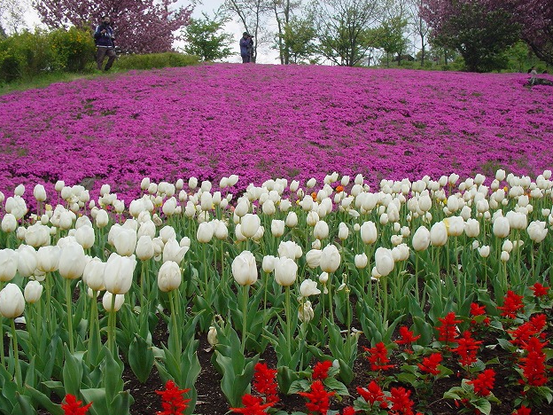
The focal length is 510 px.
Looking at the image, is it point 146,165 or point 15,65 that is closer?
point 146,165

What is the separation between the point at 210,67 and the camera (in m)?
20.3

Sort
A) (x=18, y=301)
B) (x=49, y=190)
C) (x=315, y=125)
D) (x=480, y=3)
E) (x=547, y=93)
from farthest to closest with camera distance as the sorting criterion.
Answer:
(x=480, y=3) → (x=547, y=93) → (x=315, y=125) → (x=49, y=190) → (x=18, y=301)

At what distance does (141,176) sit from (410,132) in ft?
23.3

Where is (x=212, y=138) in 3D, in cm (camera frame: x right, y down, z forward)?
(-148, -158, 1179)

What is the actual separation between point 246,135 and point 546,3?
2067 cm

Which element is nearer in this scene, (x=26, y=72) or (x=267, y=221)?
(x=267, y=221)

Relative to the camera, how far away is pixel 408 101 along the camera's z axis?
15786 millimetres

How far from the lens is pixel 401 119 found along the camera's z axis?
14213 mm

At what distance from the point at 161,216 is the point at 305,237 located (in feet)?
9.19

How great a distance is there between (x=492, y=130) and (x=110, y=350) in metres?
13.6

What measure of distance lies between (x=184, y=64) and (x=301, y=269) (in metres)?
19.4

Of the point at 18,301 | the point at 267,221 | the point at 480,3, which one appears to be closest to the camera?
the point at 18,301

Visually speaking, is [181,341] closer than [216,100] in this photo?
Yes

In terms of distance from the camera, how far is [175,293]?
264cm

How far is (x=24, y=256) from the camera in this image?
7.40 feet

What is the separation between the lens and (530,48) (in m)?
31.3

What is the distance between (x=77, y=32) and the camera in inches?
763

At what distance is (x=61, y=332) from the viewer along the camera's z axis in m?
2.61

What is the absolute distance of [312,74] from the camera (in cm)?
1936

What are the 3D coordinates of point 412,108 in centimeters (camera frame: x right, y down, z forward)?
(402, -292, 1510)

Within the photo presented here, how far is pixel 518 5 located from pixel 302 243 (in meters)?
26.4

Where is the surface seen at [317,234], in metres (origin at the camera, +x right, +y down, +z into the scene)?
(0.26, 0.17, 3.18)
